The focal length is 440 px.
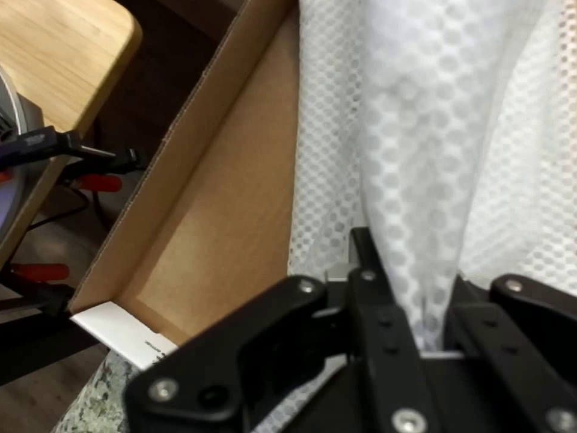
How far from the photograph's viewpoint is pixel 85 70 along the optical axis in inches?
15.59

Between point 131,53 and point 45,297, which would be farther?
point 45,297

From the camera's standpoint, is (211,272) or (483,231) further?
(211,272)

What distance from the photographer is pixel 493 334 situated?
0.093m

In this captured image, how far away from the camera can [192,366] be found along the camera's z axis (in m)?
0.091

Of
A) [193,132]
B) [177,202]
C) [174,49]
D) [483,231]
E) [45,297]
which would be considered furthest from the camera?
[174,49]

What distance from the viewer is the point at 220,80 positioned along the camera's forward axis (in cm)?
25.0

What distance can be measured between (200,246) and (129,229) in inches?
1.74

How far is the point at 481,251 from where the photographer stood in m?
0.186

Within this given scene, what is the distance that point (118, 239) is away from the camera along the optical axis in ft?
0.828

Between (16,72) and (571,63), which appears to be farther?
(16,72)

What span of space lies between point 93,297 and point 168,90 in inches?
41.00

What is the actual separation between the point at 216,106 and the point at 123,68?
19.3 cm

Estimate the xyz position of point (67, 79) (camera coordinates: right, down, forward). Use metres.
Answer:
(-0.196, -0.122, 0.399)

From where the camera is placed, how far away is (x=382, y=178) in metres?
0.129

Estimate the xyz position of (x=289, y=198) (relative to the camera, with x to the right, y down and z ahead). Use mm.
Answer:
(1, -11, 271)

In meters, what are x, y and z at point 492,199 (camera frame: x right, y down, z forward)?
(0.088, -0.007, 0.188)

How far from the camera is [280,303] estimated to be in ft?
0.372

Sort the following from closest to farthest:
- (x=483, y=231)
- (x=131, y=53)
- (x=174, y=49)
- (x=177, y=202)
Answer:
(x=483, y=231)
(x=177, y=202)
(x=131, y=53)
(x=174, y=49)

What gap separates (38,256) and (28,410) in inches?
16.78

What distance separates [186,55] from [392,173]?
1192 millimetres

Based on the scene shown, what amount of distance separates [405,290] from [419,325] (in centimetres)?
1.0

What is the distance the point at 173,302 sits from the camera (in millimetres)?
282
